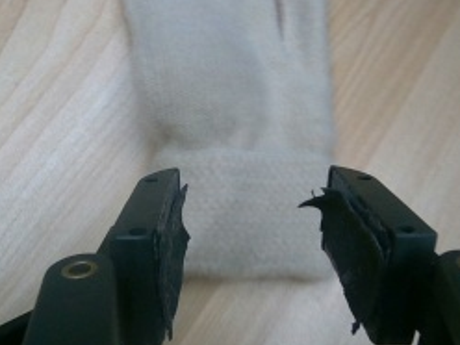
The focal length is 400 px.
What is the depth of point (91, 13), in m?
0.187
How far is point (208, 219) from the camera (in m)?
0.154
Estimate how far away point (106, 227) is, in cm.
16.3
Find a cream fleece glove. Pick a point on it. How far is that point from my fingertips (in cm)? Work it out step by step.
Where the fingertips would meet: pixel (264, 215), depth ~ 11.2 cm
Cream fleece glove: pixel (238, 147), depth ~ 16.3 cm
Forward = object depth - fingertip depth = 16.3 - 11.2 = 5.1 cm
Right of the fingertips ~ -0.6 cm
Down from the fingertips ~ -2.6 cm
Straight-line distance = sqrt(forward**2 + right**2 + down**2) = sqrt(5.1**2 + (-0.6)**2 + (-2.6)**2) = 5.8 cm
